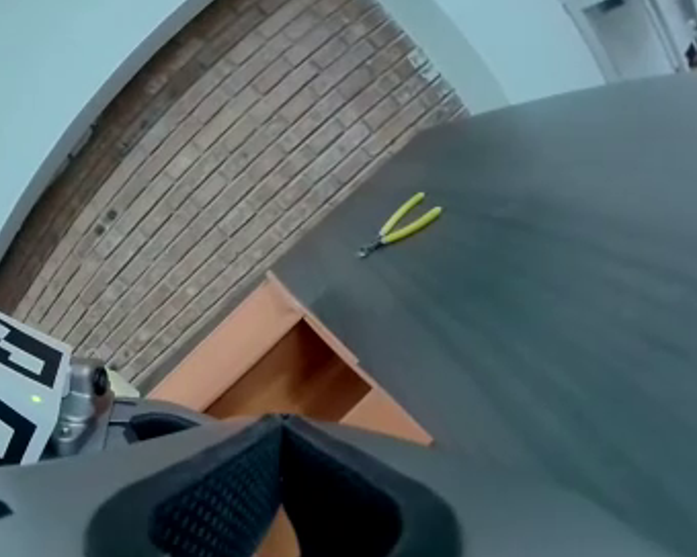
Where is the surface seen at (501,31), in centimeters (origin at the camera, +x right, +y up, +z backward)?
(44.5, 65.4, -69.2)

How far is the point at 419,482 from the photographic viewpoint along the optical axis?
6.4cm

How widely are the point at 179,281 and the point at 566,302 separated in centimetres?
97.3

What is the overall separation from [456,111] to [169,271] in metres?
1.05

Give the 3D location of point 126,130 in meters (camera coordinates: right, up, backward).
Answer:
(-0.643, 0.451, -0.711)

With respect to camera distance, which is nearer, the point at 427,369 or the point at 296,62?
the point at 427,369

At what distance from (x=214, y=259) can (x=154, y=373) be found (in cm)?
39.3

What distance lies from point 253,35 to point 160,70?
0.29m

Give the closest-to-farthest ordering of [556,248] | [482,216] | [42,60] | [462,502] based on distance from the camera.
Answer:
[462,502] < [556,248] < [482,216] < [42,60]

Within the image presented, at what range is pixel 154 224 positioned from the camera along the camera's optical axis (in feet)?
2.67

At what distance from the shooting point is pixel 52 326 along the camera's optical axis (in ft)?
2.68

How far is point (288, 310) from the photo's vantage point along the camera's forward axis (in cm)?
24.1

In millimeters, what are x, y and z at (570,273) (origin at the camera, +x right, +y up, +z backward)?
(141, 3, -183)

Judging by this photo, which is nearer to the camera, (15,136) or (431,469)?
(431,469)

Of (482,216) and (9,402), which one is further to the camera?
(482,216)

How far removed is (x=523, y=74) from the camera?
740 millimetres

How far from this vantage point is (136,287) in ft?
2.81

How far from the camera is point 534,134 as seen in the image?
338 millimetres

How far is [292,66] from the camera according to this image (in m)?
0.78

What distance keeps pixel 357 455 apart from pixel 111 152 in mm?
1046

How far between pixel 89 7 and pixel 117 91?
0.26 meters

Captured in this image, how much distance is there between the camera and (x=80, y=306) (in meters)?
0.82

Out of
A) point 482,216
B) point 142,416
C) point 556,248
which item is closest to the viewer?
point 142,416
